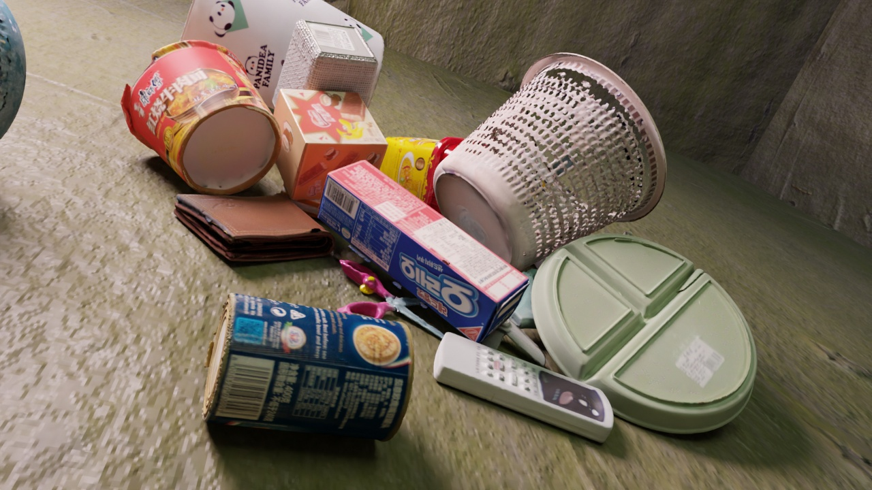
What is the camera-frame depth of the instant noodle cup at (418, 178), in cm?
82.9
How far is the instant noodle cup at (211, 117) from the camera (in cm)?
64.8
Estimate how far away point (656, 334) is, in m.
0.59
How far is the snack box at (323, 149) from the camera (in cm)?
67.8
